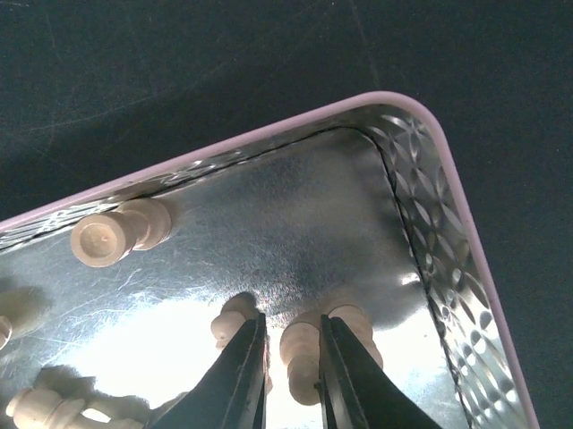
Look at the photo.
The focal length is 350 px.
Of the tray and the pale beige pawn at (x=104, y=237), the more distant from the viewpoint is the tray.
